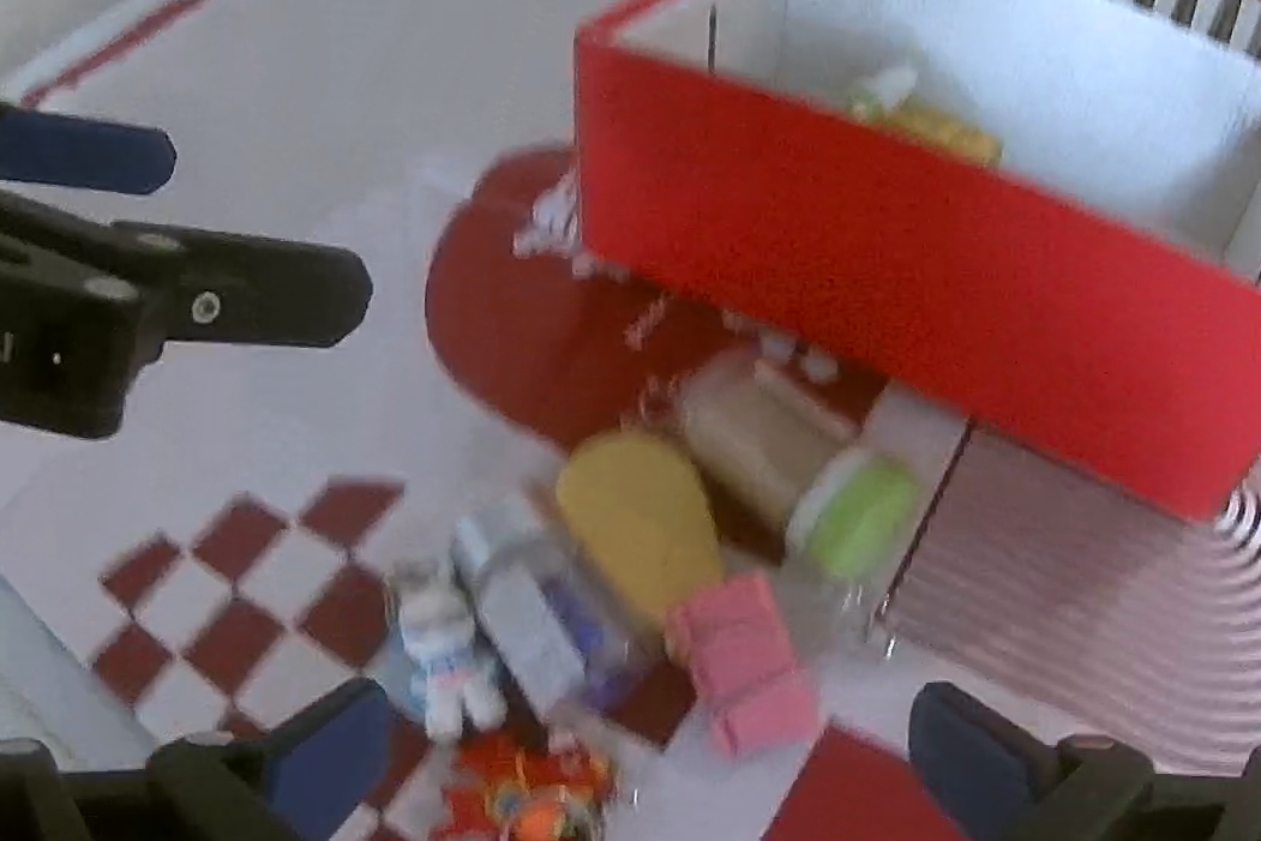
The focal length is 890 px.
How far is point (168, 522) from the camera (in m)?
0.308
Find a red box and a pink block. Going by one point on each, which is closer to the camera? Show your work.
Red box: at (914, 290), depth ≈ 29.2 cm
Pink block: at (746, 662), depth ≈ 25.4 cm
Depths: 25.4 < 29.2
Closer to the camera: pink block
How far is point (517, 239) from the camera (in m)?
0.387
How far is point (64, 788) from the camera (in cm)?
7.0
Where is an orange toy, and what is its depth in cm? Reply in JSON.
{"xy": [542, 812], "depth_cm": 24.2}
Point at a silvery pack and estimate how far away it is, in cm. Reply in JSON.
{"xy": [530, 614], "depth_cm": 24.9}
